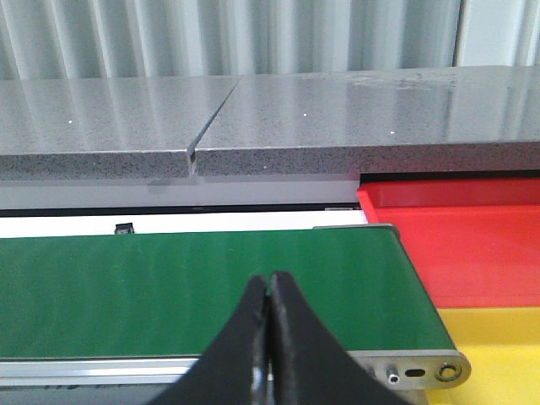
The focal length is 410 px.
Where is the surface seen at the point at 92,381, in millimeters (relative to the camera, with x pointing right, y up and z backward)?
(-108, -117, -260)

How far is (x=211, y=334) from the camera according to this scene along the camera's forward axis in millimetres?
270

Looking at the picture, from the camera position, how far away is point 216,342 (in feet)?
0.259

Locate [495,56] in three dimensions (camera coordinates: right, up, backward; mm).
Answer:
(541, 322, -993)

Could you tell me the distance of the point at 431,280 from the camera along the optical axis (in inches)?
16.38

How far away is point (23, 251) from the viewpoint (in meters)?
0.370

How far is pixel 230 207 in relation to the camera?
0.583 m

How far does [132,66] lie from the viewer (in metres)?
1.009

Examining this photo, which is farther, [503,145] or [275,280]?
[503,145]

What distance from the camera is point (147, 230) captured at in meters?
0.538

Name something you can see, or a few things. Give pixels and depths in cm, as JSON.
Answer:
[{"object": "yellow tray", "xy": [498, 346], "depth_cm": 33.6}, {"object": "red tray", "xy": [459, 236], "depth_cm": 49.0}]

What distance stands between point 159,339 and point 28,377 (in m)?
0.083

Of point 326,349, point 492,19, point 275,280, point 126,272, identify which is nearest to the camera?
point 326,349

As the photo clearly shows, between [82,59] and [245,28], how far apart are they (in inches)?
15.61

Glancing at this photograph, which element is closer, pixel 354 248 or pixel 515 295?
pixel 354 248

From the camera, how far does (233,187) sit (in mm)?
567

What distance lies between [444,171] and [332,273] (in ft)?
0.987

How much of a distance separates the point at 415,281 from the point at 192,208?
0.351 m
